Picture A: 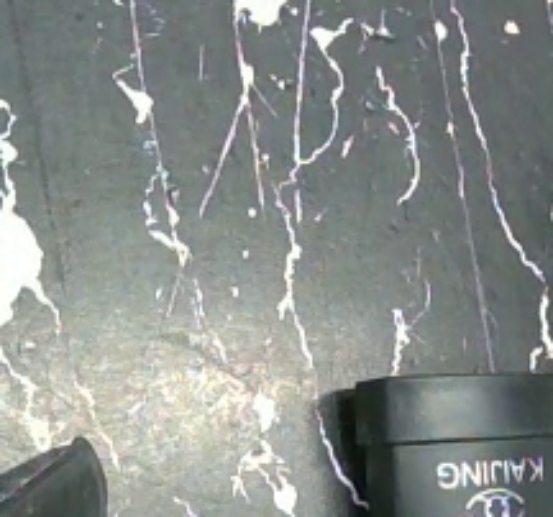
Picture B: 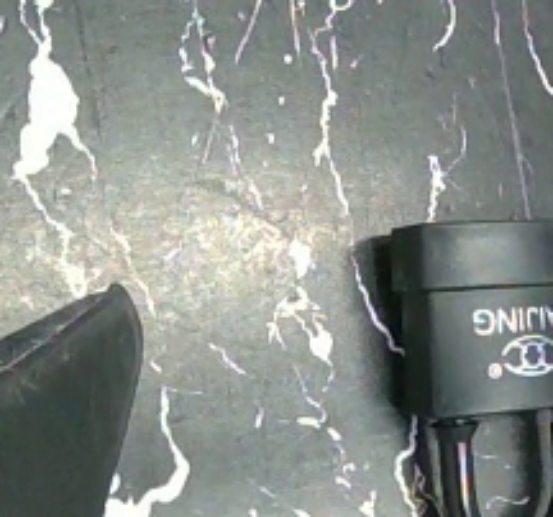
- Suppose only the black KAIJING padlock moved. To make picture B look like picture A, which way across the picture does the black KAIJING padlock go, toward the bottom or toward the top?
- Toward the bottom
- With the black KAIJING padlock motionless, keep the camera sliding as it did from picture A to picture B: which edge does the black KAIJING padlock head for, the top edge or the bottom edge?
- The top edge
